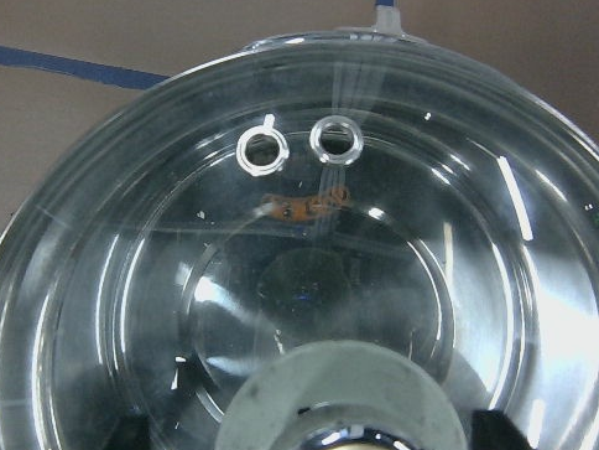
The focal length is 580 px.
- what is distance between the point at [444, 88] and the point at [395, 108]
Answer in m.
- around 0.017 m
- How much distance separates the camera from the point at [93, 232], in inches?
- around 7.7 in
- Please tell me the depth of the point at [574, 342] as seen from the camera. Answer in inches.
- around 8.4 in
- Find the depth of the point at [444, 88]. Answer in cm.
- around 18.6 cm
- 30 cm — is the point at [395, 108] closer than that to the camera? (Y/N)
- Y
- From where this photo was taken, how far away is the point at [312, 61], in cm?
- around 18.3 cm
